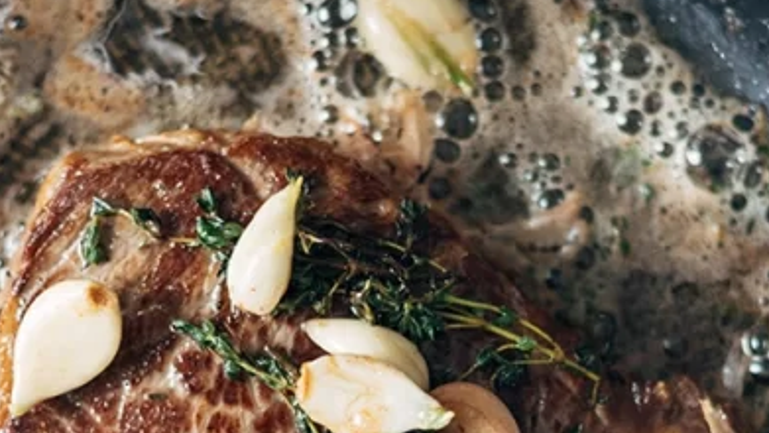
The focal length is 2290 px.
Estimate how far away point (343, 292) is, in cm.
41.6
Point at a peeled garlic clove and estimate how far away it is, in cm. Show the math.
Location: (366, 400)
Opposite edges: (295, 382), (453, 418)
Size in the image = sqrt((453 - 295)^2 + (418 - 382)^2) = 162 px
Physical size ≈ 2.8 cm
Distance from the camera = focal length * physical size / size in the image = 2290 * 2.8 / 162 = 39.6 cm
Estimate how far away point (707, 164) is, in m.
0.46
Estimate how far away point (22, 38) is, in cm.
44.9
